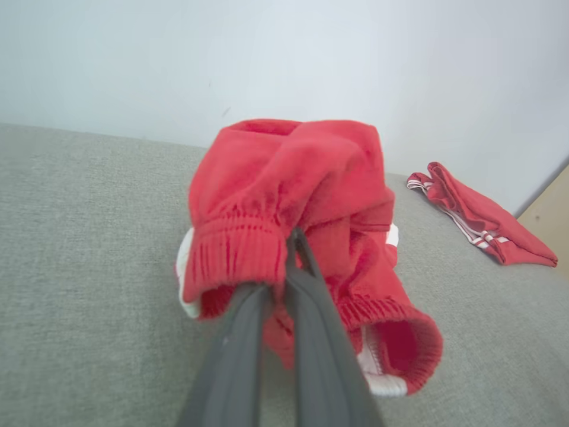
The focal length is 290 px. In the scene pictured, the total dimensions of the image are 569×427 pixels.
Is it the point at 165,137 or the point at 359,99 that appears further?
the point at 359,99

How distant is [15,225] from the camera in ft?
0.51

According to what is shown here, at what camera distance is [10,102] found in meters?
0.36

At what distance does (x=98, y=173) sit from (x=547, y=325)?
451 millimetres

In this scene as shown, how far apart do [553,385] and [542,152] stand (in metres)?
1.00

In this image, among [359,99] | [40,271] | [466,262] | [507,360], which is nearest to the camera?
[40,271]

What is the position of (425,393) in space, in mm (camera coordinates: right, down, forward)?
(87, 110, 168)

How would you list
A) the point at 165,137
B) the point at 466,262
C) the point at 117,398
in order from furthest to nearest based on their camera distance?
the point at 165,137 > the point at 466,262 > the point at 117,398

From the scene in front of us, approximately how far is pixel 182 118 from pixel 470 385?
1.584 feet

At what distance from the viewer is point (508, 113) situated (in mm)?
752

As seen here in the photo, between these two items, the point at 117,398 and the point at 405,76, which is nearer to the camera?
the point at 117,398

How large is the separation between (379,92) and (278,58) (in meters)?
0.23

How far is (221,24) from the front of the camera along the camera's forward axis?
40.5 centimetres

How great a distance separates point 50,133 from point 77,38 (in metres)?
0.19

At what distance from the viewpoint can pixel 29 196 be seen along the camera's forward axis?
6.94 inches

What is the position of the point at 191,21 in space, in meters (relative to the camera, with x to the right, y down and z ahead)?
(-0.127, -0.264, 0.389)

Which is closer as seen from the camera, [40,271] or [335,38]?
[40,271]

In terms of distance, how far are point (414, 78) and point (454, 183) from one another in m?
0.27

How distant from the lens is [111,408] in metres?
0.11

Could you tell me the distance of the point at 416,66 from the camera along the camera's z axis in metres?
0.57

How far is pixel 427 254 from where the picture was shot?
29.6cm

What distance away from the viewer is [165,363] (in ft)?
0.42

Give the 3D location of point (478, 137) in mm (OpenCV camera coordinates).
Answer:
(520, -203, 769)
